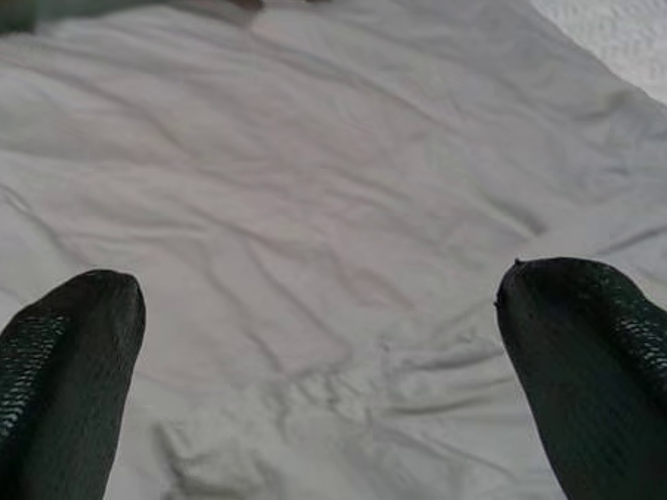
Identify whichever of the point at (333,105) and the point at (617,443) lies farther from the camera. point at (333,105)
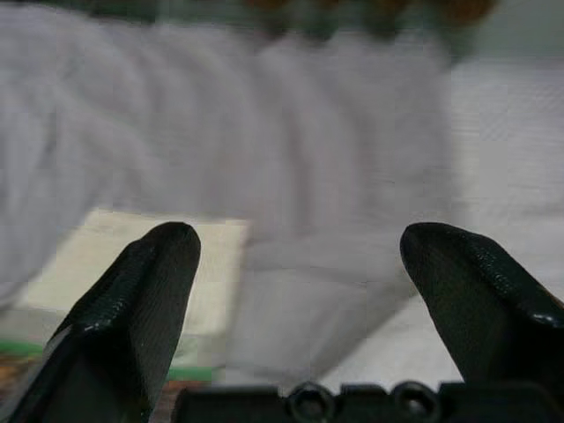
Identify whichever of the point at (338,166) and the point at (330,345) lies farther from the camera. point at (338,166)
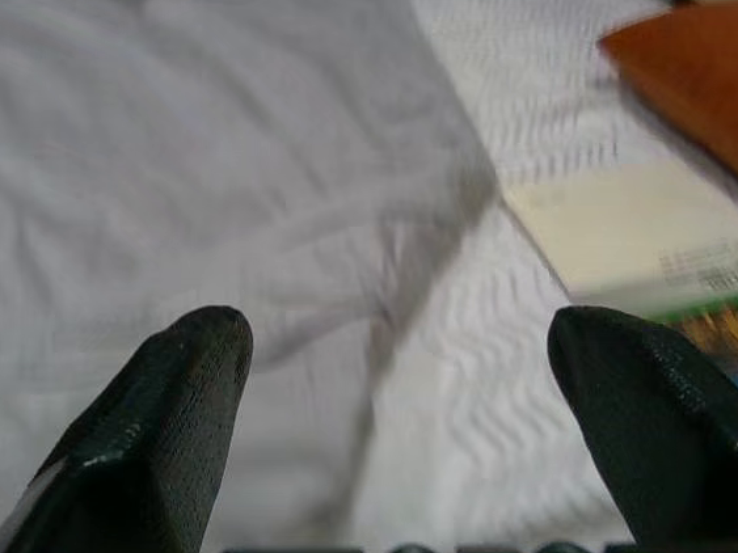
Identify whichever of the point at (669,447) and the book at (665,257) lies farther from the camera. book at (665,257)
